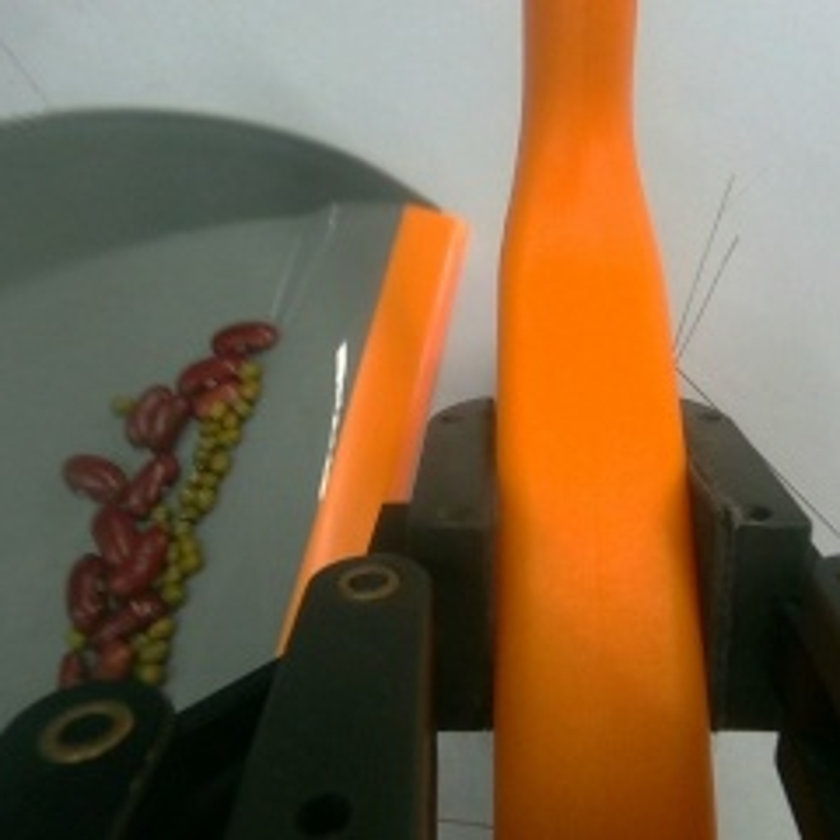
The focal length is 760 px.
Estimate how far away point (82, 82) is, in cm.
23.2
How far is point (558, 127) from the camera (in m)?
0.111
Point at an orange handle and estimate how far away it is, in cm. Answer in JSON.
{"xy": [603, 691], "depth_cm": 7.6}
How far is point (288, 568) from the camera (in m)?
0.163
